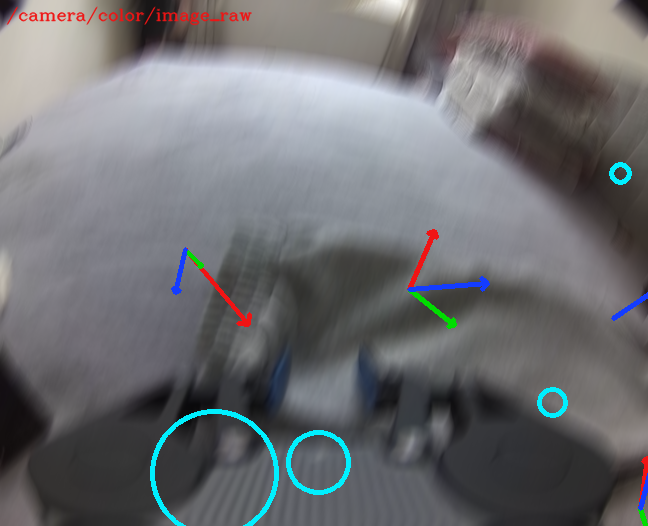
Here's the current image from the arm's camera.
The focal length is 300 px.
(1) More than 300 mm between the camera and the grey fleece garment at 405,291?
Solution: Nope
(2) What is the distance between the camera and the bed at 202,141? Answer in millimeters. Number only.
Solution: 395
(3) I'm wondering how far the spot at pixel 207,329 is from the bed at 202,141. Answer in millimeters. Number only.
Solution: 353
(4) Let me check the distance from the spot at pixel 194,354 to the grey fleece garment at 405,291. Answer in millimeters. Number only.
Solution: 149
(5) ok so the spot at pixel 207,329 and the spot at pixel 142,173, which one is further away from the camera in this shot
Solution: spot at pixel 142,173
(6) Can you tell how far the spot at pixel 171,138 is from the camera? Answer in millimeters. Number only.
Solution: 390
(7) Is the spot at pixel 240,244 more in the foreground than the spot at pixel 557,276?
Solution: Yep
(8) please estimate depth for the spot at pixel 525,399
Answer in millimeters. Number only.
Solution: 195
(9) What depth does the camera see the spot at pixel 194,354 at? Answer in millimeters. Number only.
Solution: 186
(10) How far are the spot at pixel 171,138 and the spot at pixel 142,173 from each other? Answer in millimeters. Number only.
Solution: 117
